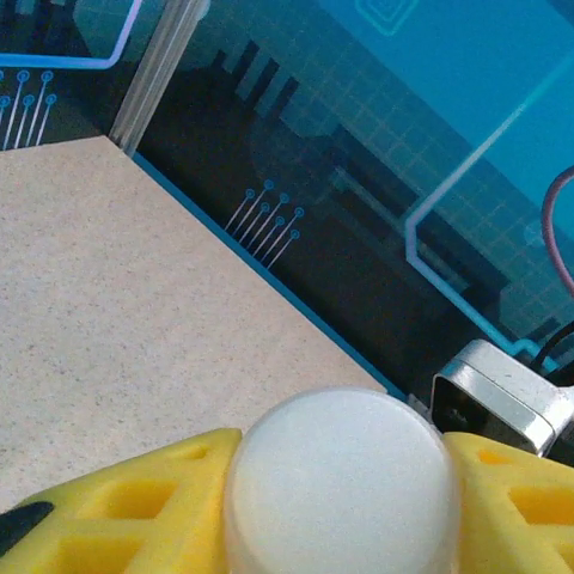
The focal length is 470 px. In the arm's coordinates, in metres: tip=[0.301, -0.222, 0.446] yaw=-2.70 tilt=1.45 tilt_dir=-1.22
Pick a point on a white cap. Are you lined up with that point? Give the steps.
White cap: pixel (341, 487)
Going straight down, the gripper lands at: (341, 457)
Gap right in the picture ≈ -0.008 m
Gap up in the picture ≈ -0.015 m
Picture right, in the arm's axes = (cos(yaw), sin(yaw)) = (cos(-2.70), sin(-2.70)) = (-0.904, -0.427)
Picture up, in the arm's axes = (-sin(yaw), cos(yaw)) = (0.427, -0.904)
Move = gap right × picture right + gap up × picture up = -0.008 × (-0.904, -0.427) + (-0.015) × (0.427, -0.904) = (0.001, 0.017) m
Target = tip + move = (0.301, -0.222) + (0.001, 0.017) = (0.302, -0.205) m
Distance to move = √(0.001² + 0.017²) = 0.017 m
Lined up (within 0.02 m)? 0.017 < 0.02, so yes
